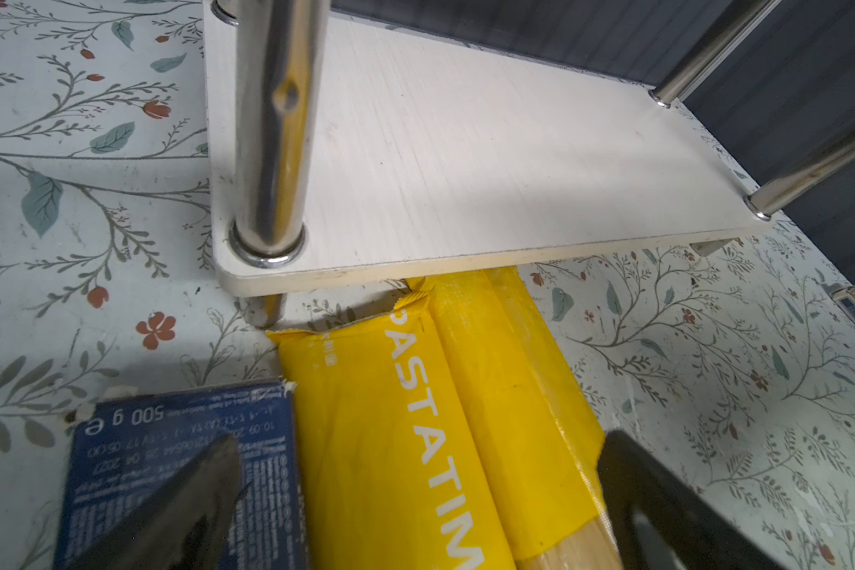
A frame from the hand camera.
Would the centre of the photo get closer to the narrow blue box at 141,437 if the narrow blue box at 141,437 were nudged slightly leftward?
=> No
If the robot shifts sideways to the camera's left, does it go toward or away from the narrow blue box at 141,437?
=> Toward
